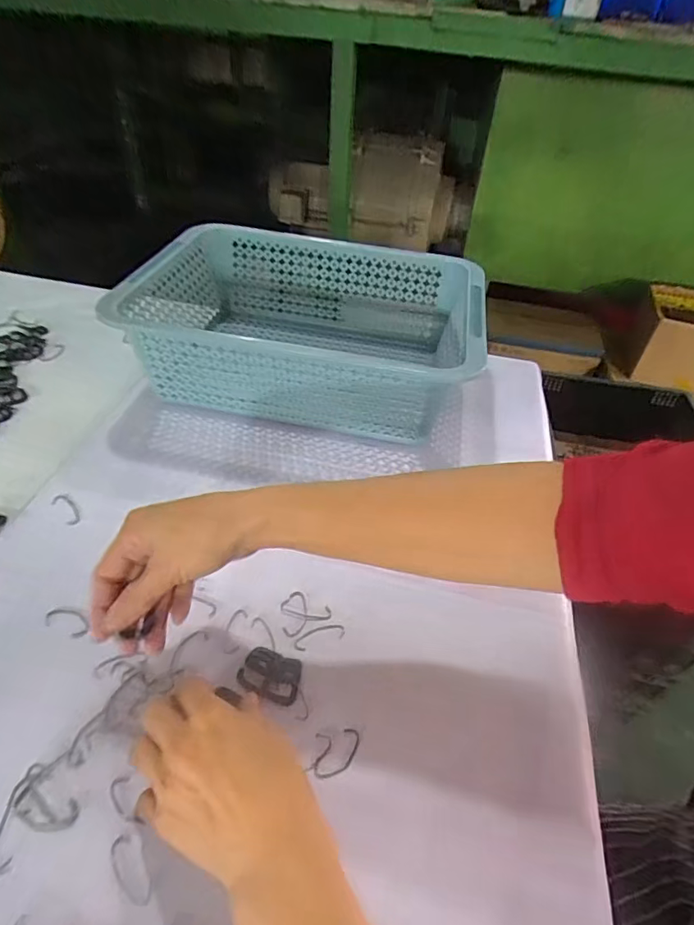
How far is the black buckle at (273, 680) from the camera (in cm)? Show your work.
Edge pixels: (238, 670), (299, 692)
True size ≈ 4.6 cm
Size in the image = √((299 - 238)² + (692 - 670)²) = 65 px
Focal length ≈ 510 px
Depth = focal length · true size / size in the image = 510 · 4.6 / 65 = 36.1 cm
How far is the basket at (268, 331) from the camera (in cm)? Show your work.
Edge pixels: (98, 302), (487, 358)
True size ≈ 48.0 cm
Size in the image = √((487 - 98)² + (358 - 302)²) = 393 px
Depth = focal length · true size / size in the image = 510 · 48.0 / 393 = 62.3 cm
